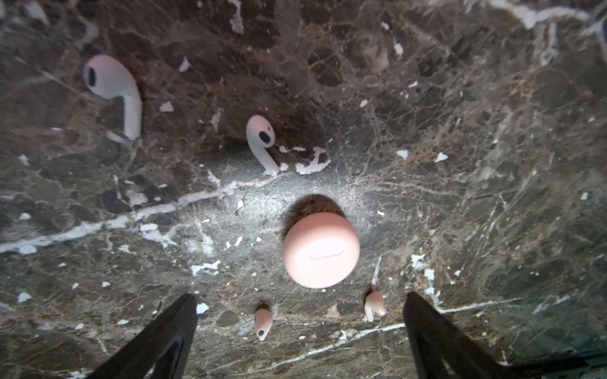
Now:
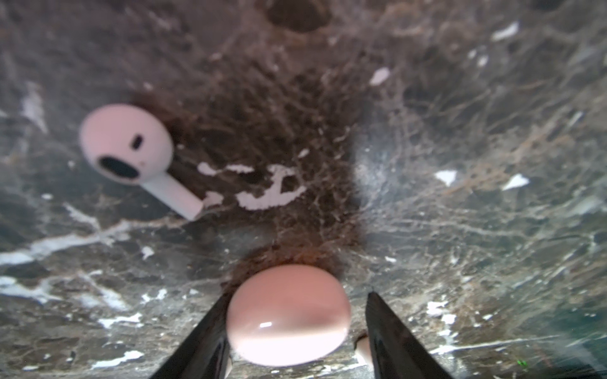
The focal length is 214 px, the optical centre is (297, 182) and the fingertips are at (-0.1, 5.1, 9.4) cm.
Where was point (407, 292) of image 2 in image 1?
[395, 243]
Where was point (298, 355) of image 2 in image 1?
[327, 278]
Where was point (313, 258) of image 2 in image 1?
[334, 210]
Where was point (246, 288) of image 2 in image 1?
[296, 227]
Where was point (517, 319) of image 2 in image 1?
[480, 276]
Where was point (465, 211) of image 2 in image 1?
[418, 176]
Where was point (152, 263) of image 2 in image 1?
[240, 213]
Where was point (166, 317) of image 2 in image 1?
[235, 264]
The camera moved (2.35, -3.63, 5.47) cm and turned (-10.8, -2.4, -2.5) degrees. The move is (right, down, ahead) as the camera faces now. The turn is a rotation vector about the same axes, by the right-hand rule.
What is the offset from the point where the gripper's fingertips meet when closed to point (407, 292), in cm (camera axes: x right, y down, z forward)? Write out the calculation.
Match in image 1: (395, 243)
Lens distortion: small
Corrected for the turn = (395, 243) rotated by (10.8, 2.4, 2.5) degrees = (400, 206)
Shift in y = 206 - 292 = -86 px
Pixels from centre = 206 - 182 = 24 px
Depth = (focal length * move down - pixels from centre * move ahead) / shift = (214 * (-3.63) - 24 * 5.47) / (-86) = (-776.82 - 131.28) / (-86) = -908.1 / (-86) = 10.6 cm
Right of the camera ~ 5.5 cm
Down from the camera ~ 5.1 cm
From the fingertips = (right, down, depth) - fingertips = (5.5, 5.1, 10.6) - (-0.1, 5.1, 9.4) = (5.6, 0.0, 1.2) cm
Would closing now pinch that exact spot? no
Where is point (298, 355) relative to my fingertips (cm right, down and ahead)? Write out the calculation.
Match in image 1: (327, 278)
Lens distortion: small
Corrected for the turn = (327, 278) rotated by (10.8, 2.4, 2.5) degrees = (331, 235)
Shift in y = 235 - 355 = -120 px
Pixels from centre = 235 - 182 = 53 px
Depth = (focal length * move down - pixels from centre * move ahead) / shift = (214 * (-3.63) - 53 * 5.47) / (-120) = (-776.82 - 289.91) / (-120) = -1066.73 / (-120) = 8.9 cm
Right of the camera ~ 0.0 cm
Down from the camera ~ 6.8 cm
From the fingertips = (right, down, depth) - fingertips = (0.0, 6.8, 8.9) - (-0.1, 5.1, 9.4) = (0.1, 1.7, -0.5) cm
Would closing now pinch that exact spot? maybe
